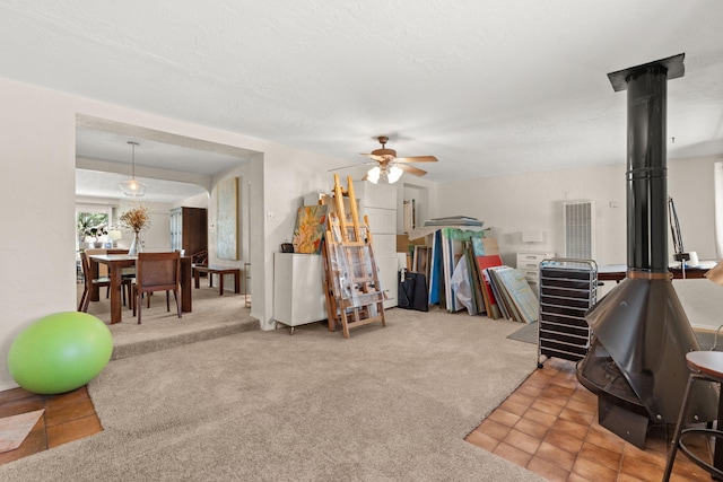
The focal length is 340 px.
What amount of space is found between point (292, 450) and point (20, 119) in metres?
3.28

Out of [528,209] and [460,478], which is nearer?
[460,478]

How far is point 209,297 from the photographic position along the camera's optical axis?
19.7ft

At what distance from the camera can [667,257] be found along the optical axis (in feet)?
7.31

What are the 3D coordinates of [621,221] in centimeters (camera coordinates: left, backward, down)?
(-405, -530, -30)

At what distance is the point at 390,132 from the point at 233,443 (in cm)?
333

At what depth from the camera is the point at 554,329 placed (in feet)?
10.1

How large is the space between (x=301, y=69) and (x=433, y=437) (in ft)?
8.62

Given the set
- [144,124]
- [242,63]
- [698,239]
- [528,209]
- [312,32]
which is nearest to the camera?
[312,32]

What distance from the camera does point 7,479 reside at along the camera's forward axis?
5.45 ft

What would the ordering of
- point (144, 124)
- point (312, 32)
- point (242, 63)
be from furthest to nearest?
1. point (144, 124)
2. point (242, 63)
3. point (312, 32)

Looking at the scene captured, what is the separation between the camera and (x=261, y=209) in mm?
4395

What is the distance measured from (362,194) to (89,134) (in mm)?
3681

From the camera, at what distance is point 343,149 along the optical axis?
469cm

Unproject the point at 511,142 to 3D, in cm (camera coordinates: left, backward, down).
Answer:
(-191, -435, -126)

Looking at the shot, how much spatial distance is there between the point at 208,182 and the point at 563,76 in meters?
6.81

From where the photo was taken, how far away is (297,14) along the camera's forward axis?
189cm

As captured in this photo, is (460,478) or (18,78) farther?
(18,78)

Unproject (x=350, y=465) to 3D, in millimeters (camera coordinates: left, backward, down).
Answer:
(55, -1754, 1157)

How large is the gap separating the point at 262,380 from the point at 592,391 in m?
2.36

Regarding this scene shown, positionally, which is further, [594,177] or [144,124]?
[594,177]

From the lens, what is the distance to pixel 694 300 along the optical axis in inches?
183

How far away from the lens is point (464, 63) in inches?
95.6
